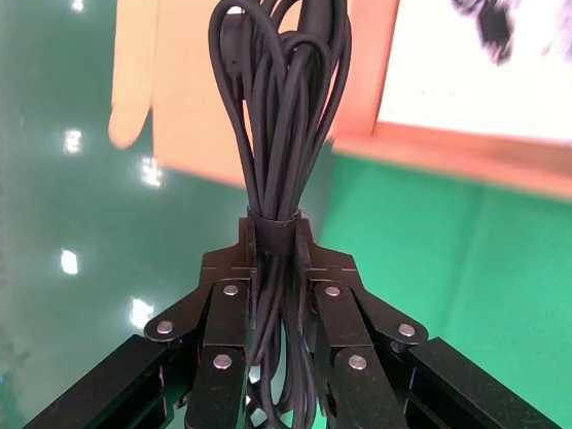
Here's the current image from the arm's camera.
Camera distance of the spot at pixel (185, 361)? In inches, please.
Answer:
~4.2 in
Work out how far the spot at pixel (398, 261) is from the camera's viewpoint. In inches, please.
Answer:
~13.1 in
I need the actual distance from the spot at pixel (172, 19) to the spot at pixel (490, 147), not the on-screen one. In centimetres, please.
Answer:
~25.4 cm
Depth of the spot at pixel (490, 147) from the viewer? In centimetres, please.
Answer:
~28.3 cm
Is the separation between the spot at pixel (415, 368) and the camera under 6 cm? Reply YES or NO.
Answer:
NO
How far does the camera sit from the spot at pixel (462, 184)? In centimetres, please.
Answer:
~29.7 cm
